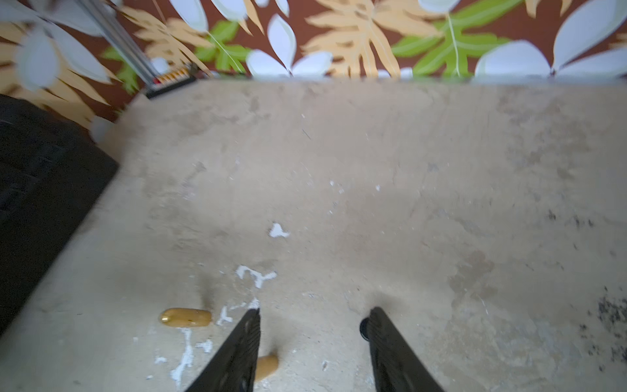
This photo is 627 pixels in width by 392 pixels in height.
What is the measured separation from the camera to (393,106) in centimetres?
40.5

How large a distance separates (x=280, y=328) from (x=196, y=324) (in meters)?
0.105

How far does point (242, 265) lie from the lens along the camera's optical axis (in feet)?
1.067

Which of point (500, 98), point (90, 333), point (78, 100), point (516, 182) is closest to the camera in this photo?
point (516, 182)

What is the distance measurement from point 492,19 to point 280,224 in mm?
452

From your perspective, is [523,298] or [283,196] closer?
[523,298]

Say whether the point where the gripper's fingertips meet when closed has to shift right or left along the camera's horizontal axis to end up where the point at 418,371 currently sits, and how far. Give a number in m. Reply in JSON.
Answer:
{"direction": "right", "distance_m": 0.029}

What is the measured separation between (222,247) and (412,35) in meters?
0.480

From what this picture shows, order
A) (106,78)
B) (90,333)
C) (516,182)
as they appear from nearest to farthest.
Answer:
1. (516,182)
2. (90,333)
3. (106,78)

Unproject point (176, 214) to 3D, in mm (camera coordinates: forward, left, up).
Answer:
(395, 244, -32)

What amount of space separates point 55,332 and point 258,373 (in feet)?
1.208

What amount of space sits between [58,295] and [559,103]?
863 mm

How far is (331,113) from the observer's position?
0.432 meters

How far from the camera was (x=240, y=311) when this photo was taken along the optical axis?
0.970ft

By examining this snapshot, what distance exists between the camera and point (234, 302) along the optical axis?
303 millimetres

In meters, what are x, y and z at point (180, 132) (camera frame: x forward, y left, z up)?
(0.505, 0.304, 0.135)

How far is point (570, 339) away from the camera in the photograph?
0.708 ft

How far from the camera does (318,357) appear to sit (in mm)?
254

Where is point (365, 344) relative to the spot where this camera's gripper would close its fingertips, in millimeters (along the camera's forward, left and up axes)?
(154, -60, -107)

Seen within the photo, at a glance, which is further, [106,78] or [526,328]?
[106,78]

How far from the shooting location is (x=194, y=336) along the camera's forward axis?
0.964 ft

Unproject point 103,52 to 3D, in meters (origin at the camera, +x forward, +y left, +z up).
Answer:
(0.582, 0.555, 0.354)

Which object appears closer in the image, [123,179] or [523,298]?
[523,298]

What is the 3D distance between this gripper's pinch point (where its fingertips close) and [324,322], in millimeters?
198

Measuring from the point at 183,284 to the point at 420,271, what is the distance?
0.336 m

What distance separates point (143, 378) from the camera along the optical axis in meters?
0.284

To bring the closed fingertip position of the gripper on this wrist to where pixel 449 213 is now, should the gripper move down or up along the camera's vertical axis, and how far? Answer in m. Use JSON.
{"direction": "up", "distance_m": 0.028}
